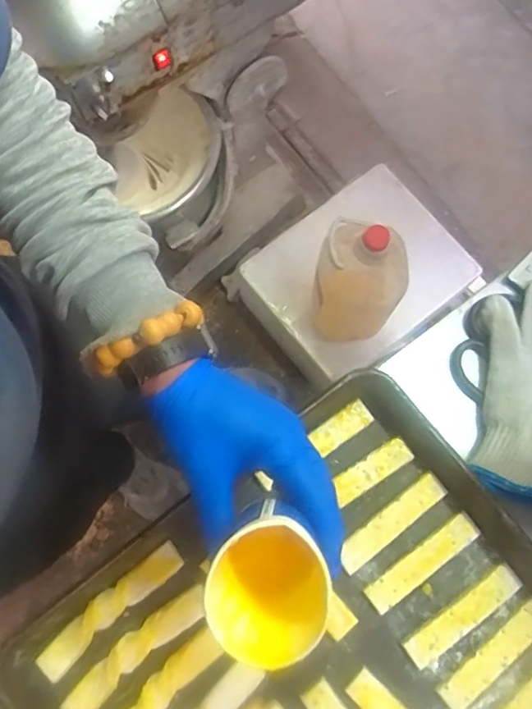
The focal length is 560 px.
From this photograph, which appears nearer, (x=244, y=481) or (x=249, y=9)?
(x=244, y=481)

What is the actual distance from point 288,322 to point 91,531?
1.978 feet

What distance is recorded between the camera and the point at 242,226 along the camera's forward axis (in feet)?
4.05

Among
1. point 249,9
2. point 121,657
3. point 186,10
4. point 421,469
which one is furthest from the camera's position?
point 249,9

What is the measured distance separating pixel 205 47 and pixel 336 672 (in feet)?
2.48

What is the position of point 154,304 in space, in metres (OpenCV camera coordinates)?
(-0.069, -0.031, 0.348)

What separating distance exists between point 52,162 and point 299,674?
431 millimetres

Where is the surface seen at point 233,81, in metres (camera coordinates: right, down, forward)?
(-0.053, -0.449, 0.925)

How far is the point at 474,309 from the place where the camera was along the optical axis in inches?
21.72

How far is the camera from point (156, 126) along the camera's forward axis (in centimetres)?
98.9

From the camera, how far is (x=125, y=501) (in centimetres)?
115.7

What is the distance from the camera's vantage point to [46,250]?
0.34 meters

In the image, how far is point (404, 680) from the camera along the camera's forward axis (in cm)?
46.9

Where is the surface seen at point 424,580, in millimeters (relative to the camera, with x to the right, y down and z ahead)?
(135, 193, 480)

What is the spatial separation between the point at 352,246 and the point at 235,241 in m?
0.44

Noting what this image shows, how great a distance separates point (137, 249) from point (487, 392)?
1.111ft

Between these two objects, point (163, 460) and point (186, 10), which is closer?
point (186, 10)

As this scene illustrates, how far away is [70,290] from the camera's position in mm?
343

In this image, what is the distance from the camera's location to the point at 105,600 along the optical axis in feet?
1.53

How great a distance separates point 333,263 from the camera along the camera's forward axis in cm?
86.7

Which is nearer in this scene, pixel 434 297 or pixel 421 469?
pixel 421 469

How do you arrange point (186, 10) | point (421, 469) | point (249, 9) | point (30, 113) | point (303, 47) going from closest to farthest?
1. point (30, 113)
2. point (421, 469)
3. point (186, 10)
4. point (249, 9)
5. point (303, 47)

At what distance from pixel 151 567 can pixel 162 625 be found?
47mm
